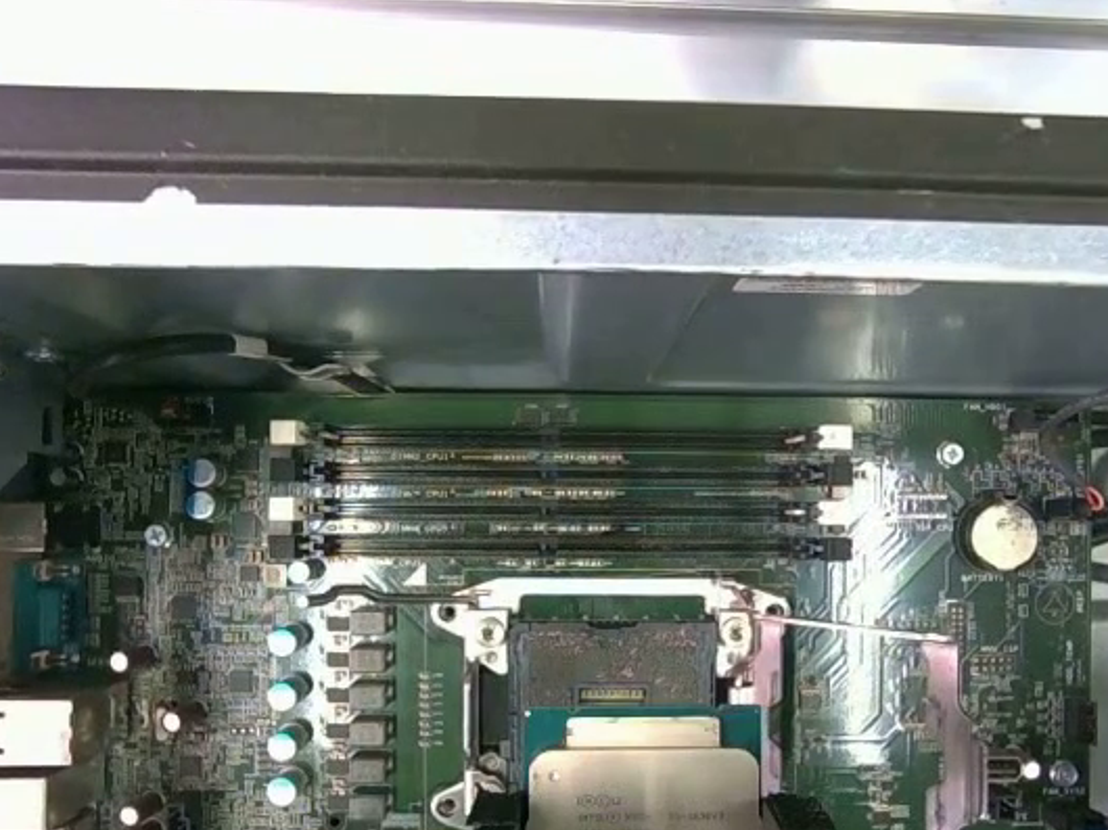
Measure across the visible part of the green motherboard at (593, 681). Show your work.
Actual size ≈ 28.4 cm
Edges: (118, 695), (1088, 668)
Size in the image = sqrt((1088 - 118)^2 + (695 - 668)^2) = 970 px
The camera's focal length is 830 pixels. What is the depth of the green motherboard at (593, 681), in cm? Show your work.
Depth = focal length * actual size / size in the image = 830 * 28.4 / 970 = 24.3 cm
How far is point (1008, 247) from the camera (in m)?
0.092
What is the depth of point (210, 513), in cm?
22.8
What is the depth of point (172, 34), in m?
0.254
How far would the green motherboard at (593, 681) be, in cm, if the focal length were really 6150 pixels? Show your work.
Depth = focal length * actual size / size in the image = 6150 * 28.4 / 970 = 180.1 cm
